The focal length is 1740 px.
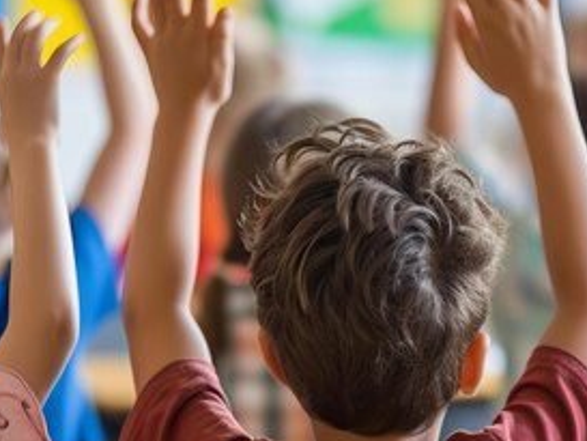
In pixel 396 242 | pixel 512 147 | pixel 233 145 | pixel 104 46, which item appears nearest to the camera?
pixel 396 242

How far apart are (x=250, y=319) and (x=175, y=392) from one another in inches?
53.7

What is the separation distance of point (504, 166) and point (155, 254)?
148 cm

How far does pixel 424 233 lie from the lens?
1.21 m

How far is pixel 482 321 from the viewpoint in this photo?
4.13ft

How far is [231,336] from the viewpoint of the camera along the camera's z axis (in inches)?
105

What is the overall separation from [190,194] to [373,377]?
27 cm

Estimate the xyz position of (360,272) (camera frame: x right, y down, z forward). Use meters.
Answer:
(0.05, 0.04, 1.19)

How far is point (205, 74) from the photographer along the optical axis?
1.43 metres

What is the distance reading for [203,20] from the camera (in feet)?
4.71

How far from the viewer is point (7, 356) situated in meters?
1.32

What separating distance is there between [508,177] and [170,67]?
4.32 ft

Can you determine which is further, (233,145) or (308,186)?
(233,145)

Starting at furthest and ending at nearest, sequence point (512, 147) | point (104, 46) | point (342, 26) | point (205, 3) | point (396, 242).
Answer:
point (342, 26), point (512, 147), point (104, 46), point (205, 3), point (396, 242)

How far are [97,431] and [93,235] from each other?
0.73 metres

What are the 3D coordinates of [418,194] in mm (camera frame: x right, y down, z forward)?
(88, -18, 1226)

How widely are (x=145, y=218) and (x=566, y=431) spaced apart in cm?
39

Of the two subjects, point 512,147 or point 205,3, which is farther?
point 512,147

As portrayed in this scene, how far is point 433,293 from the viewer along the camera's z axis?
1210 mm

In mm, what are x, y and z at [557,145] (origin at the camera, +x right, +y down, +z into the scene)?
(209, -60, 1366)

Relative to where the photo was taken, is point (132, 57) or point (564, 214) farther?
point (132, 57)

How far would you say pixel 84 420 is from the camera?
2.63m

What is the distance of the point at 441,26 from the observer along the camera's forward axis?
241cm
